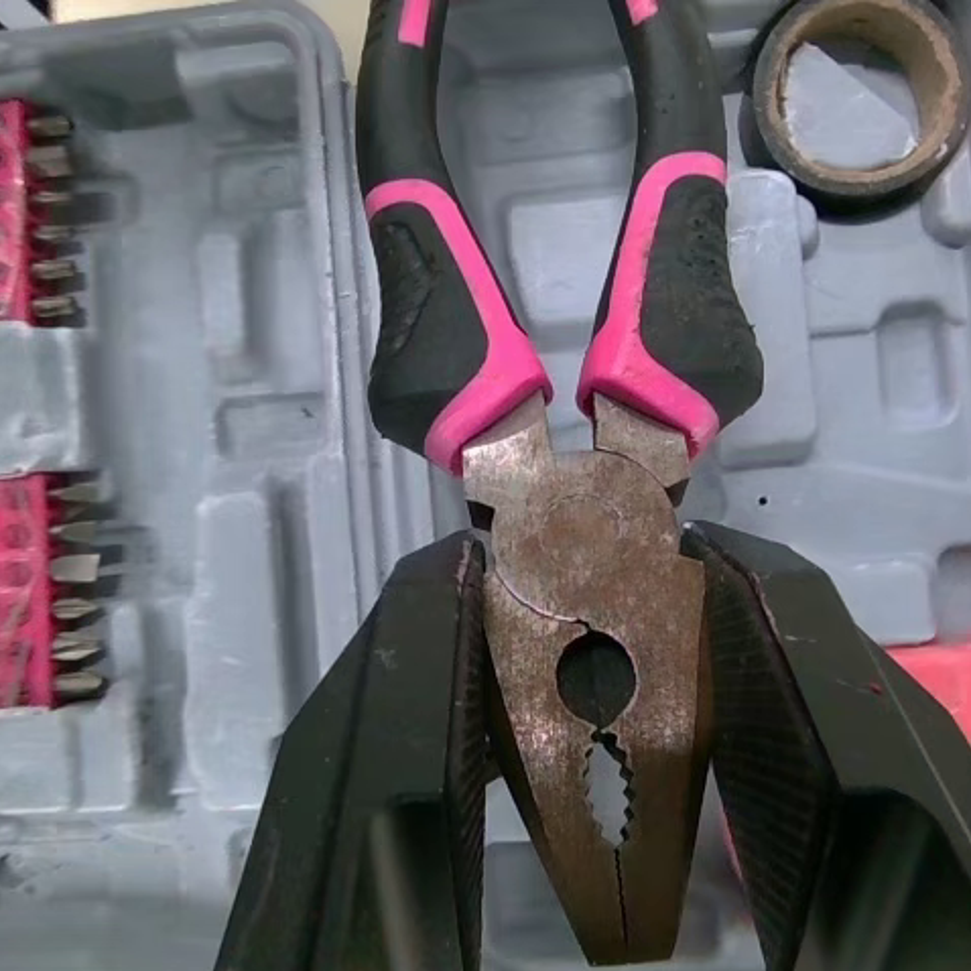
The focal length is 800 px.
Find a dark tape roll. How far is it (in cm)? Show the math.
Pixel: (774, 92)
Edge pixels: (752, 103), (967, 103)
Size in the image = 967 - 752 = 215 px
Real size ≈ 4.0 cm
Depth = focal length * real size / size in the image = 800 * 4.0 / 215 = 14.9 cm
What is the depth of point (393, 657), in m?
0.069
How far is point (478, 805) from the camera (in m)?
0.070
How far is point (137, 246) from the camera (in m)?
0.168
